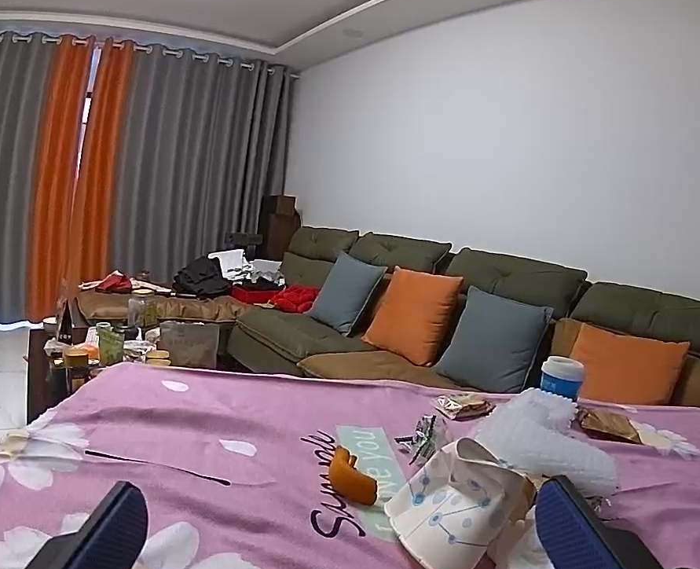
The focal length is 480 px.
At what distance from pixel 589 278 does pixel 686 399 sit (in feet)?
2.618

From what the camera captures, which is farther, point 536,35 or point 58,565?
point 536,35

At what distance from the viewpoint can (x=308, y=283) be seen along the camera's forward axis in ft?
9.857

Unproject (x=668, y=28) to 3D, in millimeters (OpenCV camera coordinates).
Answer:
(1356, -1158, 1536)

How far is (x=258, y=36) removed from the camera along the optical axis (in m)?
3.521

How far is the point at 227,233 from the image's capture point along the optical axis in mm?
3981

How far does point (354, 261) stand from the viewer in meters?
2.588

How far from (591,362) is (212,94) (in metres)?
3.510

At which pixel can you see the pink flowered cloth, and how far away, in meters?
[196, 468], 0.328 meters

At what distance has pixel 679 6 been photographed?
146.4cm

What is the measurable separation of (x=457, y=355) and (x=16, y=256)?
315.5 cm

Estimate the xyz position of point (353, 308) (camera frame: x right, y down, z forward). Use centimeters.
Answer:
(1.6, 11.8, 240.9)

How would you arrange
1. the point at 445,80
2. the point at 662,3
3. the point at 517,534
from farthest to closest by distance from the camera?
the point at 445,80 > the point at 662,3 > the point at 517,534

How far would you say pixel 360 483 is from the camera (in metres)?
0.320

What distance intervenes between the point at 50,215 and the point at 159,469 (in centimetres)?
355.3

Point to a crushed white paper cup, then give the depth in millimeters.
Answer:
(451, 526), 237 millimeters

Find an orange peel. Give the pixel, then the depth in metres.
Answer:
(354, 479), 0.322 metres

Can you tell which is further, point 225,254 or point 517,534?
point 225,254

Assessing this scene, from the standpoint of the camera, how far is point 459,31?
102.32 inches

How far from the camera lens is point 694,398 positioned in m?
1.145

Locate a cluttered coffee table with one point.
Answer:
(133, 342)
